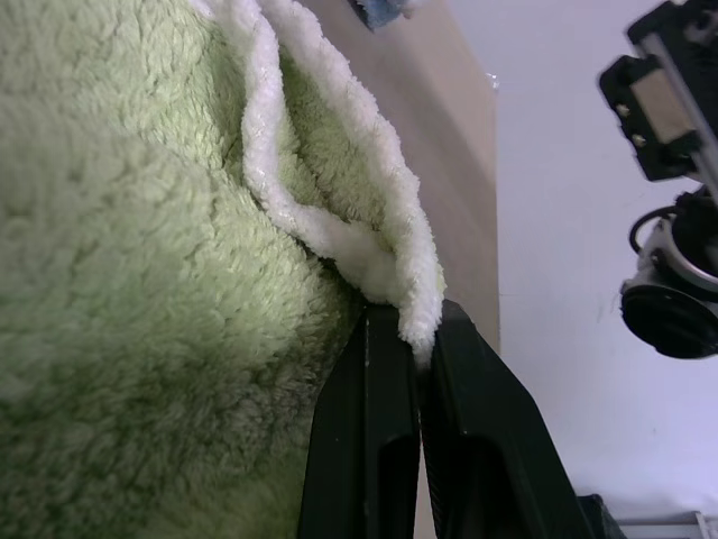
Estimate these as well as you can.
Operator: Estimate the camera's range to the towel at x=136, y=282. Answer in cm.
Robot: Roughly 6.2 centimeters.
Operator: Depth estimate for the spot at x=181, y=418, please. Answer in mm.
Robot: Its depth is about 66 millimeters.
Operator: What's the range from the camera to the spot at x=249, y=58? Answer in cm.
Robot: Maybe 8.4 centimeters.
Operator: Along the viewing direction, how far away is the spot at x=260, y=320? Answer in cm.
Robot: Around 7.7 centimeters.
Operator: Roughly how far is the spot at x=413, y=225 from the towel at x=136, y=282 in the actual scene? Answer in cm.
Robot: approx 4.6 centimeters
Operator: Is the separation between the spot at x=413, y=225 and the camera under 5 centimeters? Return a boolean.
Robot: False
